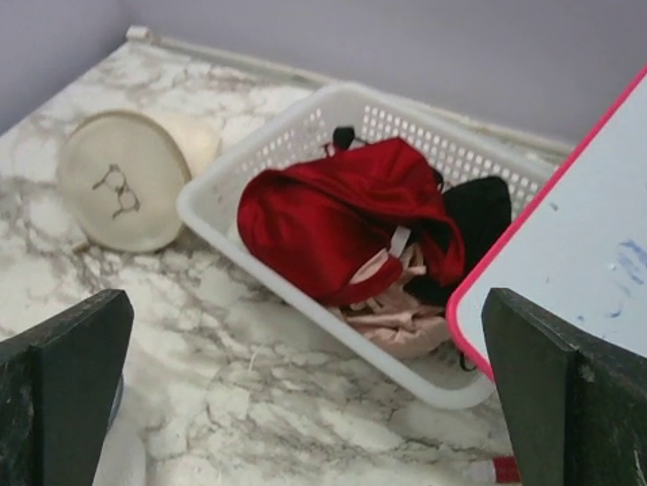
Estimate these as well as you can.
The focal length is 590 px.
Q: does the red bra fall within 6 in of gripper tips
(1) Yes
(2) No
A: 2
